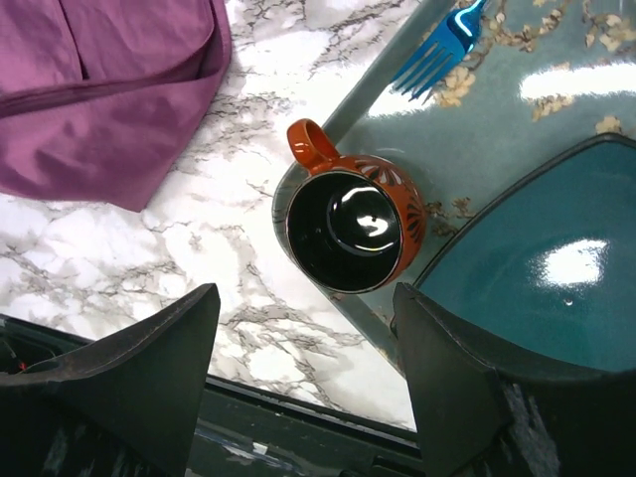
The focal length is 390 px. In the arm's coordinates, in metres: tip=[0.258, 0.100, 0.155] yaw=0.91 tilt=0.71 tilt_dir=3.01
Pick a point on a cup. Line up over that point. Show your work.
Cup: at (356, 216)
Going straight down, the gripper lands at: (384, 224)
Offset right in the image ~ -0.019 m
Offset up in the image ~ 0.005 m
Image right, in the arm's axes = (cos(yaw), sin(yaw)) = (cos(0.91), sin(0.91)) = (0.614, 0.790)
Image up, in the arm's axes = (-sin(yaw), cos(yaw)) = (-0.790, 0.614)
Move = offset right * image right + offset up * image up = -0.019 * (0.614, 0.790) + 0.005 * (-0.790, 0.614) = (-0.016, -0.012) m
Goal = tip + move = (0.258, 0.100) + (-0.016, -0.012) = (0.242, 0.088) m
Length of the move = sqrt((-0.016)**2 + (-0.012)**2) = 0.02000 m
Lined up already (within 0.02 m)? 0.02000 >= 0.02, so no
